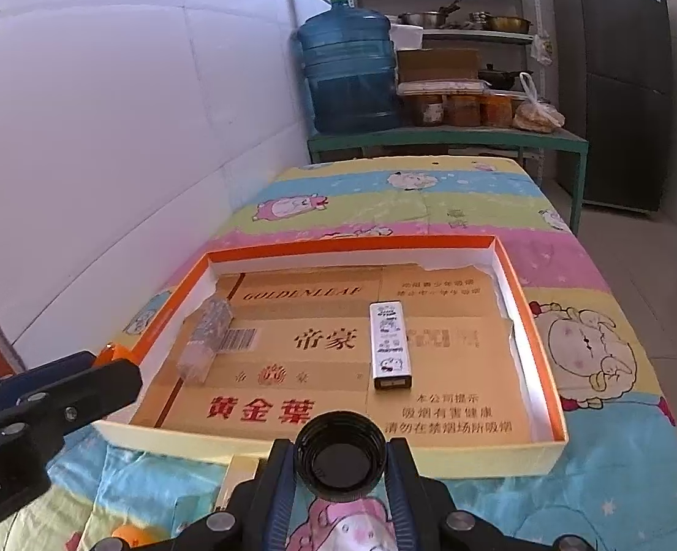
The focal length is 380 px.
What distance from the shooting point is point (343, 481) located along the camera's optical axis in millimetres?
107

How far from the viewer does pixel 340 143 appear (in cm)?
104.6

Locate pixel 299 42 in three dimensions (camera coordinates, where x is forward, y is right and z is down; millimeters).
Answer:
(985, -115, -721)

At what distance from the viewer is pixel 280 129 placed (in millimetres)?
856

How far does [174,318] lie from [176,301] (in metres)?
0.02

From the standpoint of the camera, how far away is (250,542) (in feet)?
0.21

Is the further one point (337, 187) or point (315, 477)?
point (337, 187)

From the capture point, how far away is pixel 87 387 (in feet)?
0.35

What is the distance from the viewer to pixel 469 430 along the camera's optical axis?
198 millimetres

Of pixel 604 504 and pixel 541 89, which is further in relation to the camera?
pixel 541 89

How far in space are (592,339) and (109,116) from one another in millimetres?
529

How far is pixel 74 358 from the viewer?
14.0 centimetres

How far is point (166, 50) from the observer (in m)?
0.44

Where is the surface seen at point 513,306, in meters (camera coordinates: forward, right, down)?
(0.271, 0.136, 0.020)

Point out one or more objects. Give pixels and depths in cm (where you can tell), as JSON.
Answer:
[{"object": "black cap", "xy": [341, 457], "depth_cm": 11.3}, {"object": "table", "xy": [622, 464], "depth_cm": 15.4}, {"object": "dark fridge", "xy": [612, 83]}, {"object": "brown printed cardboard", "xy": [321, 364], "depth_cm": 26.3}, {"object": "white lighter", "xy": [389, 348], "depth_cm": 25.0}]

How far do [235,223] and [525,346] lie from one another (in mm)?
451

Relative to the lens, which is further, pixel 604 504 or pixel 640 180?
pixel 640 180

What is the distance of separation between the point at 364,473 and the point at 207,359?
0.20m
